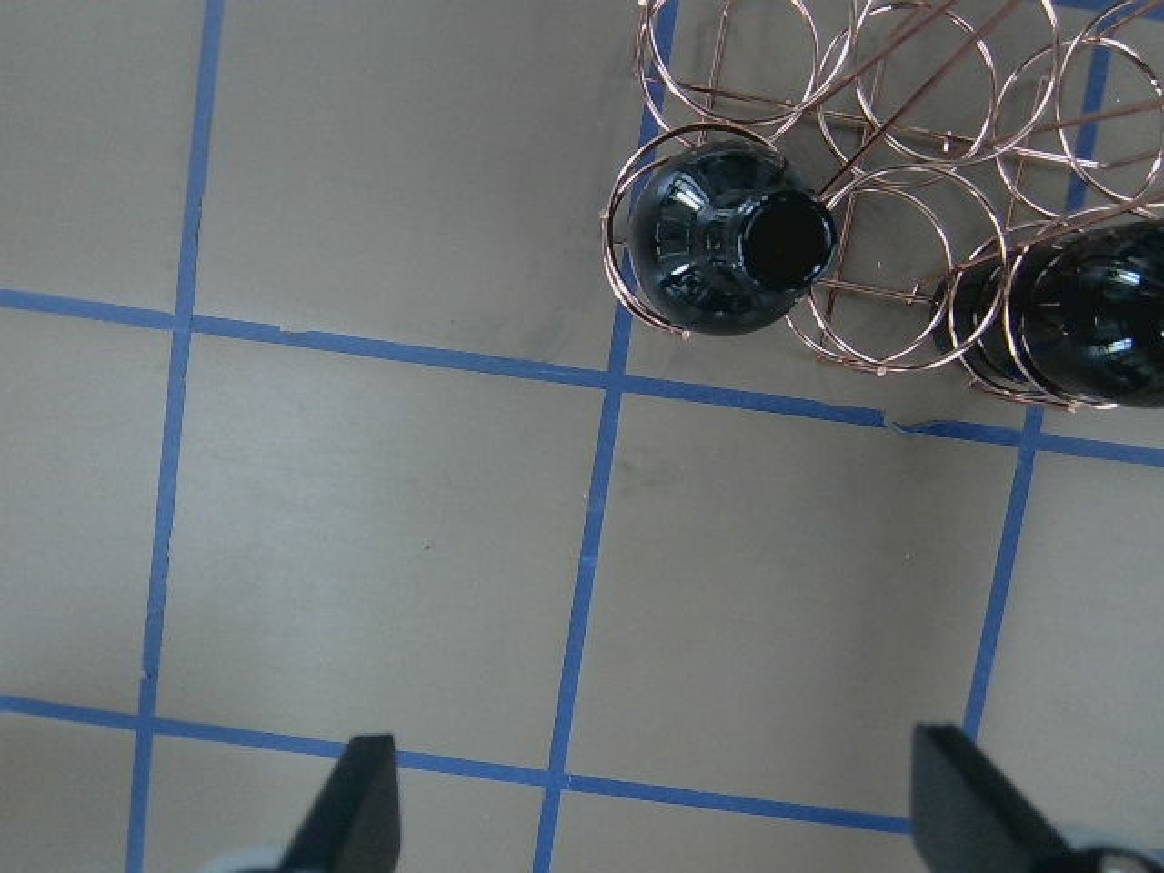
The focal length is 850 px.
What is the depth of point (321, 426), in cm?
48.0
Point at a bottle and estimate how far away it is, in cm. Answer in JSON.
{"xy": [733, 240], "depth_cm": 22.1}
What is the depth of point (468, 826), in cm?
50.5
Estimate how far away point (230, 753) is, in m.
0.502
